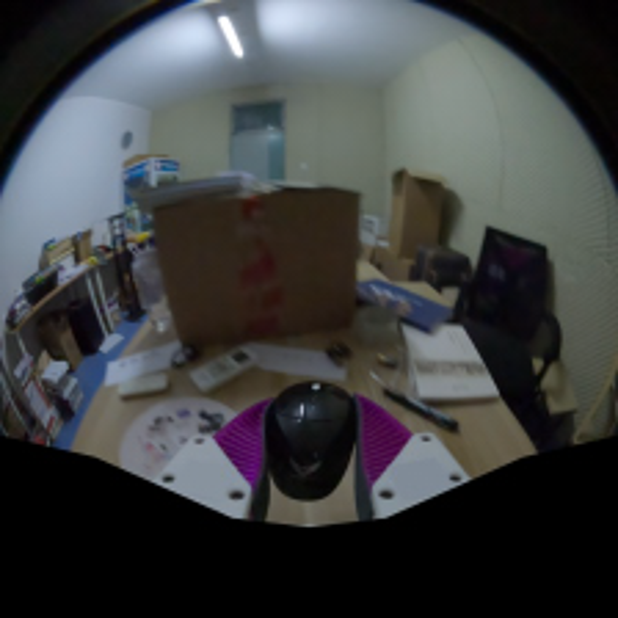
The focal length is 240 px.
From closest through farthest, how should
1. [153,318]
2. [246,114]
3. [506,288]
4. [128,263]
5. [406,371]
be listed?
[406,371] → [153,318] → [506,288] → [128,263] → [246,114]

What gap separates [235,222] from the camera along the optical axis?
0.41 metres

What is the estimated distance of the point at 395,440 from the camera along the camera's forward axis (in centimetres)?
9.4

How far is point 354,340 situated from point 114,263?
2.76m

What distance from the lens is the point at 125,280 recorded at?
2.13m

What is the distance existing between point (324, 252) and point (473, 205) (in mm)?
1846

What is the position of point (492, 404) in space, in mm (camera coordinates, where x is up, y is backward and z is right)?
(-176, -317, 336)

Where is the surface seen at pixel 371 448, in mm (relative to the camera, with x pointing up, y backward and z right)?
(-61, -90, 27)

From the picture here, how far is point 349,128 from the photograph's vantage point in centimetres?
298.6

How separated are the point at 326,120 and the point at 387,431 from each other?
162.50 inches

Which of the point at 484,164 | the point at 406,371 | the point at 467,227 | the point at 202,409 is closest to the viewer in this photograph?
the point at 202,409

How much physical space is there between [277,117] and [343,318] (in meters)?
3.80

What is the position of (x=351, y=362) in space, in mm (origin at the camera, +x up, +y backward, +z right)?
(-107, -462, 83)

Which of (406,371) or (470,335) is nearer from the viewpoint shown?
(406,371)

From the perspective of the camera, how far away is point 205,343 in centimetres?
51.1

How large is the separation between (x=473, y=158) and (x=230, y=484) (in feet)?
7.53

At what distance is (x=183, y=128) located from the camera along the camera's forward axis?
8.852 ft

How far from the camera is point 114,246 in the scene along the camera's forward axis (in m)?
1.91

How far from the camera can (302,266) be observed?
48.0cm

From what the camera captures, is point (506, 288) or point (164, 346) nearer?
point (164, 346)

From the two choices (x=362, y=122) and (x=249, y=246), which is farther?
(x=362, y=122)

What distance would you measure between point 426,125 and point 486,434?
2.96 metres

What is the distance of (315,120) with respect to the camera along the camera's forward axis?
2.91 m
